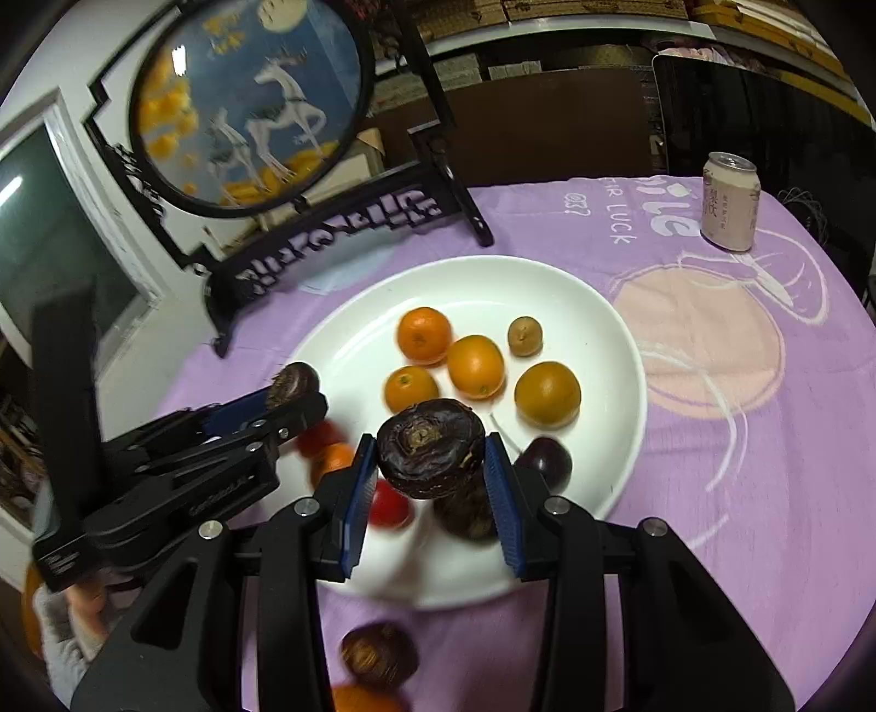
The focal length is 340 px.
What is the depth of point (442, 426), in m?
0.12
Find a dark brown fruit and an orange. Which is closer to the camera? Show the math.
Dark brown fruit: at (430, 448), depth: about 11.3 cm
Orange: at (476, 364), depth: about 19.7 cm
Depths: 11.3 < 19.7
Closer to the camera: dark brown fruit
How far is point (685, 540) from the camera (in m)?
0.12
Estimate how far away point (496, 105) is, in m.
0.77
